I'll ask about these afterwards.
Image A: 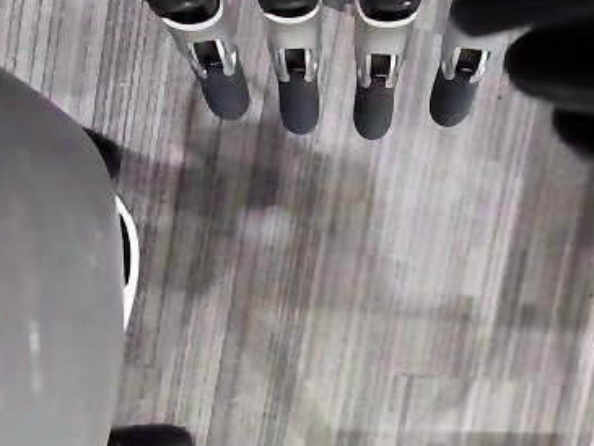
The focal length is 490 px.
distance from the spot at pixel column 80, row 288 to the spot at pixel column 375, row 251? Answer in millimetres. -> 489
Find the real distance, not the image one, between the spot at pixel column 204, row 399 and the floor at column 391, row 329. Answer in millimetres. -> 243
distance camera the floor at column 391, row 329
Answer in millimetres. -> 627
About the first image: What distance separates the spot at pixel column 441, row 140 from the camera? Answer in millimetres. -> 622
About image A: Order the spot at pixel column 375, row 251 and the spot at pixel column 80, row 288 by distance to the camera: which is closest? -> spot at pixel column 80, row 288
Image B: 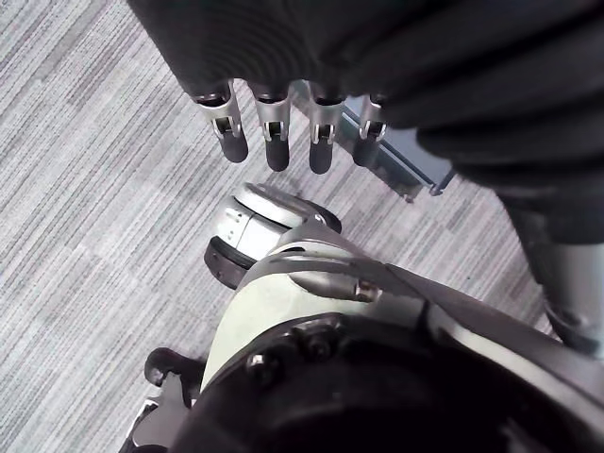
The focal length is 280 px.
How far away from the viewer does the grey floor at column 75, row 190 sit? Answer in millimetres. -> 513
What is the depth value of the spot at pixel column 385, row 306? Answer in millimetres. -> 116
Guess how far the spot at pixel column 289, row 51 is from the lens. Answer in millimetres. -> 71
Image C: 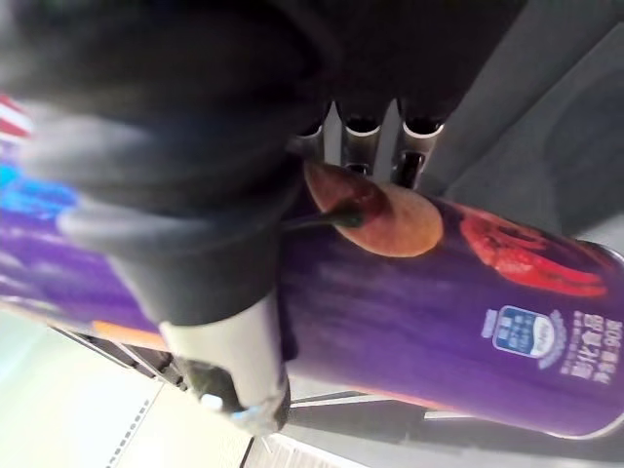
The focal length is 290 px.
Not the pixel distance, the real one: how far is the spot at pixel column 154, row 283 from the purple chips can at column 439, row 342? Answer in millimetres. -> 77
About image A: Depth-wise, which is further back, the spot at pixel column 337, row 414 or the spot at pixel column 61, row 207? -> spot at pixel column 337, row 414
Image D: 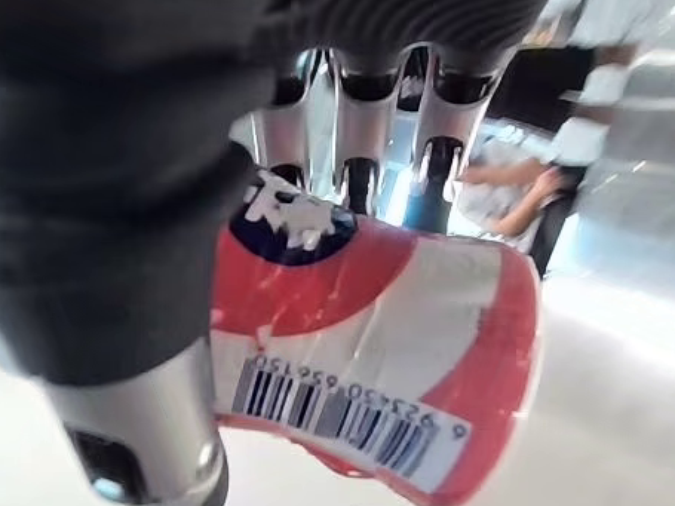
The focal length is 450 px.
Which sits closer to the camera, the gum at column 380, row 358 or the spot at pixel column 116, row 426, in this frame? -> spot at pixel column 116, row 426
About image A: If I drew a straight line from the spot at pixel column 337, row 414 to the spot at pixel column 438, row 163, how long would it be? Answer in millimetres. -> 346
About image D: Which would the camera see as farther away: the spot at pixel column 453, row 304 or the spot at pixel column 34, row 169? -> spot at pixel column 453, row 304
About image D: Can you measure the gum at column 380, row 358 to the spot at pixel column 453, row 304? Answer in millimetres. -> 19
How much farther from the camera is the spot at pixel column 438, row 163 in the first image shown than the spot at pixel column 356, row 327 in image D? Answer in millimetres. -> 528
